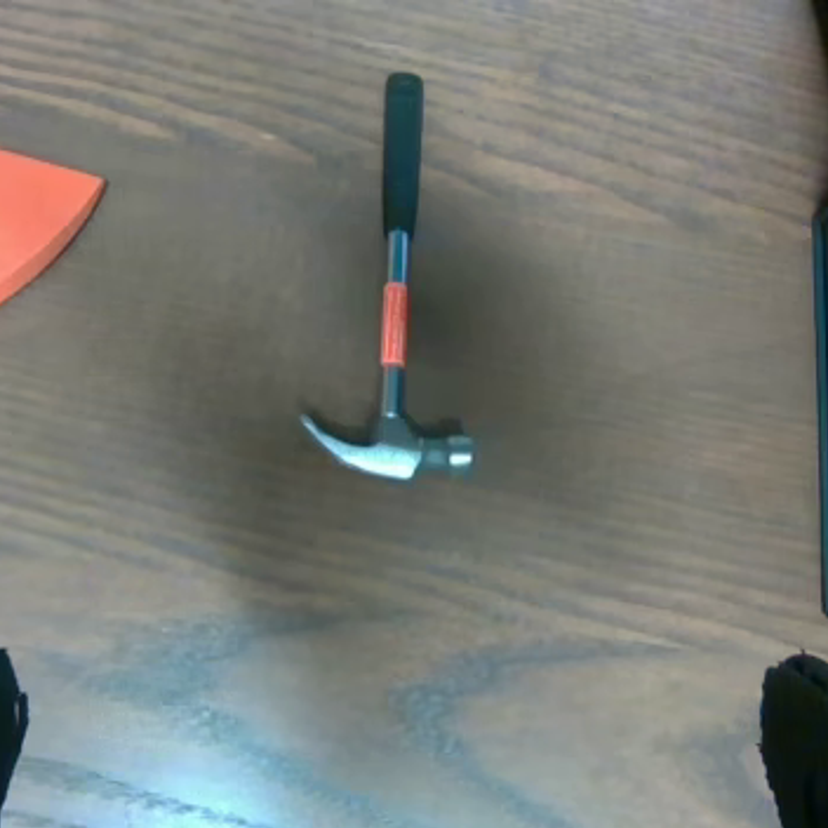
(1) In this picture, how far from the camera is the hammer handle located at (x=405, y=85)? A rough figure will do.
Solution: About 339 mm from the camera.
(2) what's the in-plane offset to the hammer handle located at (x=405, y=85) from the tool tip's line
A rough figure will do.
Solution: The move is 5 mm to the right and 58 mm up.
